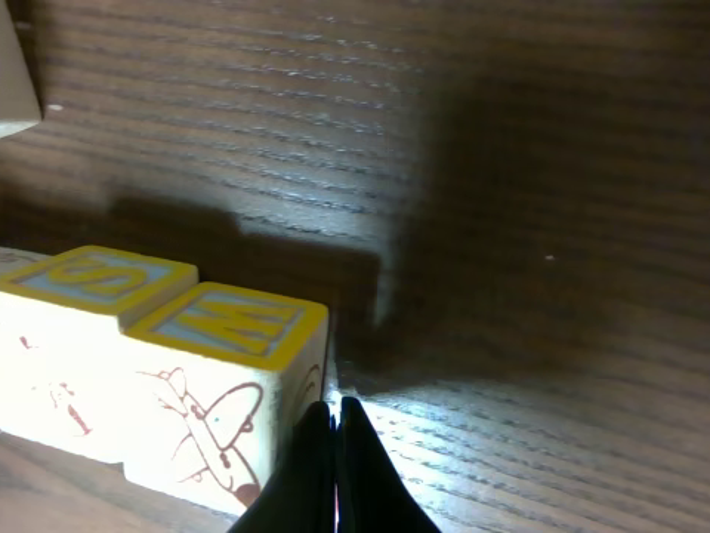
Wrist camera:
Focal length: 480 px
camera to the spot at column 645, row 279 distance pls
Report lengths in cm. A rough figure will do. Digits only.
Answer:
9
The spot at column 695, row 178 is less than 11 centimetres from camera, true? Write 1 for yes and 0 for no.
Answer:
1
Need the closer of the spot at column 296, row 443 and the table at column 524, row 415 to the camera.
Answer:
spot at column 296, row 443
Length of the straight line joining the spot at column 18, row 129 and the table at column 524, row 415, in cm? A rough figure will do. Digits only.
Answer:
12
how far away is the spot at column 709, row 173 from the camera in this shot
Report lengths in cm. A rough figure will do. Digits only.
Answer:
8
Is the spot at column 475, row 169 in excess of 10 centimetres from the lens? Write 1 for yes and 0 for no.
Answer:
0
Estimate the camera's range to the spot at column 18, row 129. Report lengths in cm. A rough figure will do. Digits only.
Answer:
10
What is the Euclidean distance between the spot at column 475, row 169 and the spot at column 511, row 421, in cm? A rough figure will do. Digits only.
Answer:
5
